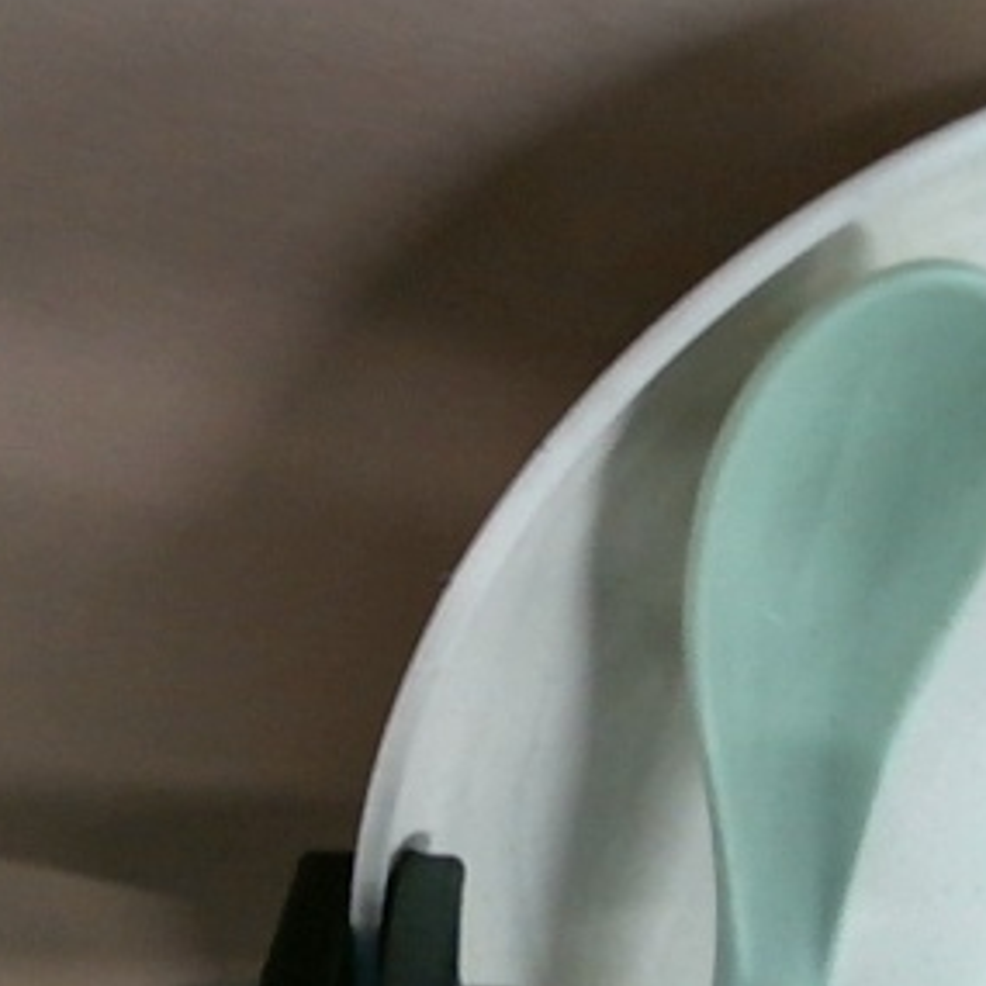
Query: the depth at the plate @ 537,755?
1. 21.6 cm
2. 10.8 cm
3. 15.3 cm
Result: 3
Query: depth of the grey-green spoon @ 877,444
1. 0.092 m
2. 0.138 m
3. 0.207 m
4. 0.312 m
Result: 2
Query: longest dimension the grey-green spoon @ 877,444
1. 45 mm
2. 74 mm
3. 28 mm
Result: 2
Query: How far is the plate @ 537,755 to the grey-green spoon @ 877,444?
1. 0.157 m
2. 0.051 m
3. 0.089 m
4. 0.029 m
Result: 2
